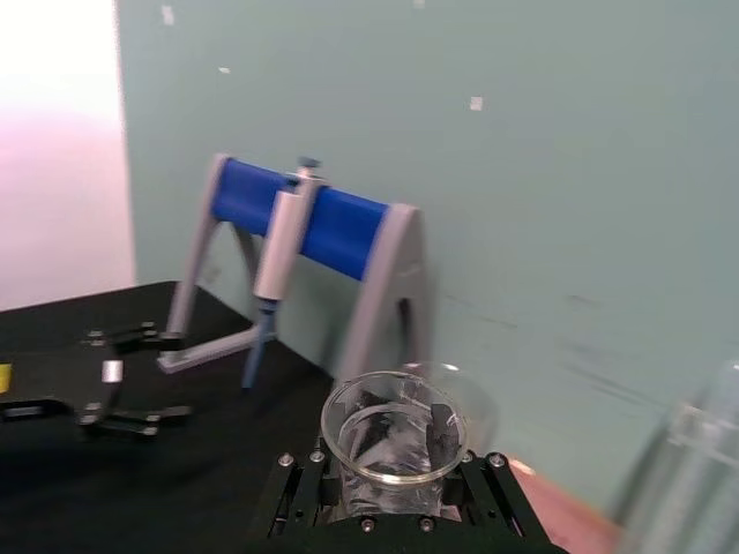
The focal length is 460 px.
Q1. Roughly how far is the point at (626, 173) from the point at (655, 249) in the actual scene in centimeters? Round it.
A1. 6

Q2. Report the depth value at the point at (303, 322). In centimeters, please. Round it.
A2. 65

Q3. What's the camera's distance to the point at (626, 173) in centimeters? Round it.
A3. 33

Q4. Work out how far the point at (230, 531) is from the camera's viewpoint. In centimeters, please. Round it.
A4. 38

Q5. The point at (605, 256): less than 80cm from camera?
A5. yes

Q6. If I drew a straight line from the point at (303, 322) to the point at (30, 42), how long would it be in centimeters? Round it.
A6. 72

